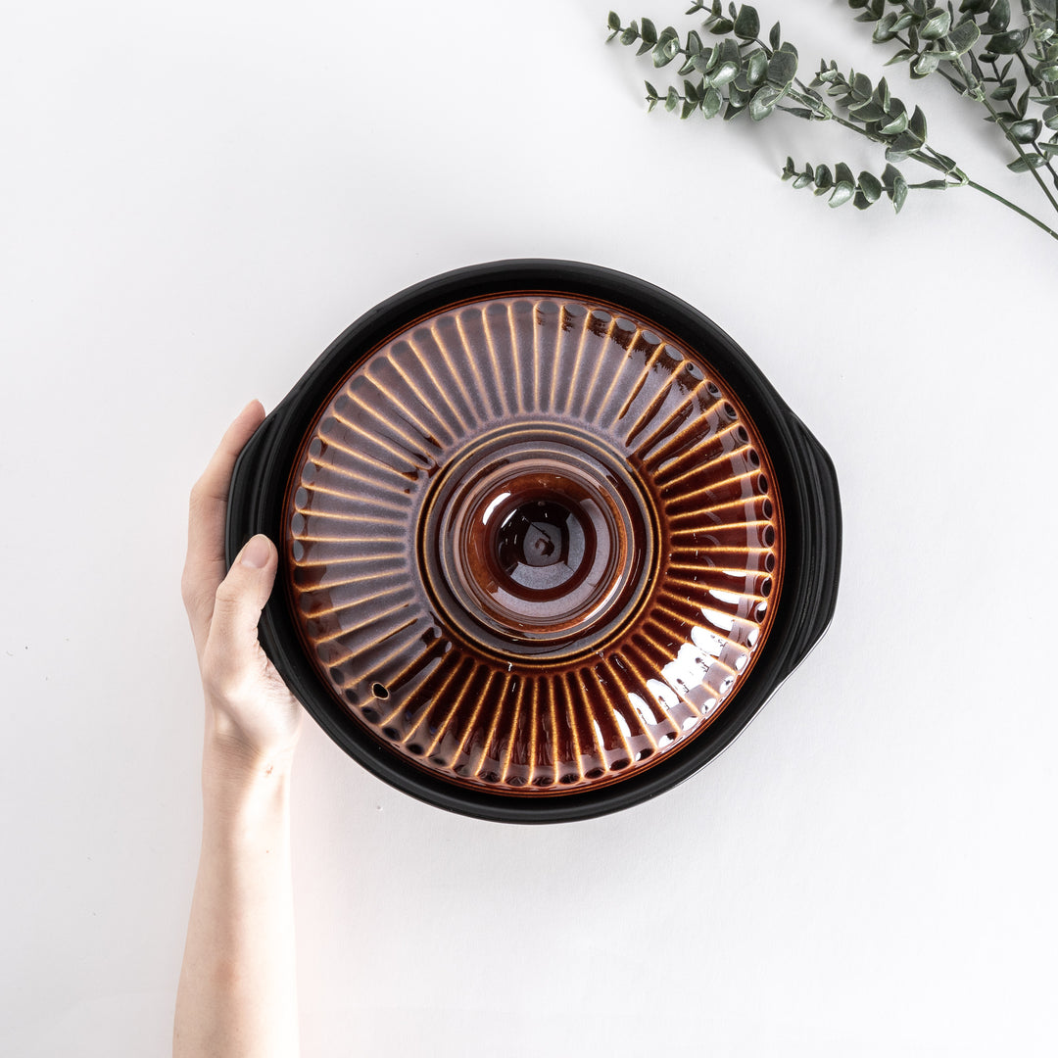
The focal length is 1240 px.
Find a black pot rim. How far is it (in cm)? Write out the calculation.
Pixel: (767, 419)
Edges: (229, 495), (839, 554)
Apparent span = sqrt((839 - 229)^2 + (554 - 495)^2) = 613 px
Physical span ≈ 27.8 cm
Distance from the camera = focal length * physical span / apparent span = 1240 * 27.8 / 613 = 56.2 cm
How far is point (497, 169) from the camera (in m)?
0.673
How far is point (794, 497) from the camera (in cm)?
56.7
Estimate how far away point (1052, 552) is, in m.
0.690
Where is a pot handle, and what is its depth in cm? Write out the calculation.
Pixel: (818, 545)
Edges: (789, 674), (809, 431)
Apparent span = sqrt((809 - 789)^2 + (674 - 431)^2) = 244 px
Physical span ≈ 11.3 cm
Distance from the camera = focal length * physical span / apparent span = 1240 * 11.3 / 244 = 57.4 cm
